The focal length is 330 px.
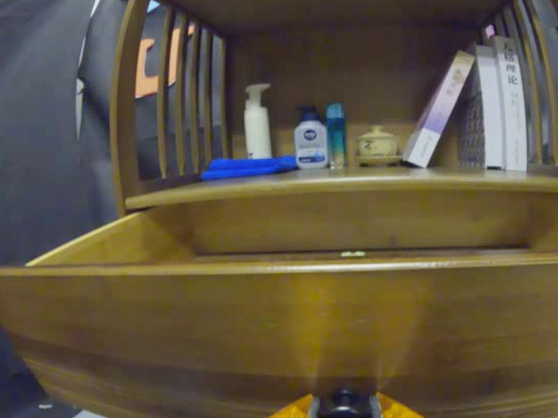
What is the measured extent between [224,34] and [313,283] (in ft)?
2.415

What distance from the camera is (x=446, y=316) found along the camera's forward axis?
11.6 cm

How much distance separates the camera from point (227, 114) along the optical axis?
2.322ft

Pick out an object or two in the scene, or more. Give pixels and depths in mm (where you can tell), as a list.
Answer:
- blue cloth (248,166): 567 mm
- small white bottle (310,139): 637 mm
- little lidded pot (377,143): 571 mm
- pump bottle (257,123): 618 mm
- desk (491,184): 278 mm
- small dark knob (345,400)

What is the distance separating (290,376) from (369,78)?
65.9 centimetres

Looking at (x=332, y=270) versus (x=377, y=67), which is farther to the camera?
(x=377, y=67)

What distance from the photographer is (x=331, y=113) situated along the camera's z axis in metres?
0.615

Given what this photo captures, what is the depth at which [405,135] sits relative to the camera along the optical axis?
2.066 ft

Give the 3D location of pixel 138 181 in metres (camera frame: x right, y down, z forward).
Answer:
(-0.187, -0.049, 0.414)

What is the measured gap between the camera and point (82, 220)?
1.133 metres

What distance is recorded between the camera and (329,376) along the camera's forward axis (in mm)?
131

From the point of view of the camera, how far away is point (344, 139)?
0.640 metres

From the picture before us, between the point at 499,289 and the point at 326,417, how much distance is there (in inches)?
3.82

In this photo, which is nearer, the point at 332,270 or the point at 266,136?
the point at 332,270

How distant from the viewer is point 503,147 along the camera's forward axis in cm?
42.8

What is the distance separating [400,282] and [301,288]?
39 mm

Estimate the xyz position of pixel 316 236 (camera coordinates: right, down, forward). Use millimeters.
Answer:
(50, 42, 442)

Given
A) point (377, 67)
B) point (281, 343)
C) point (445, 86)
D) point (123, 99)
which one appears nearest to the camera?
point (281, 343)
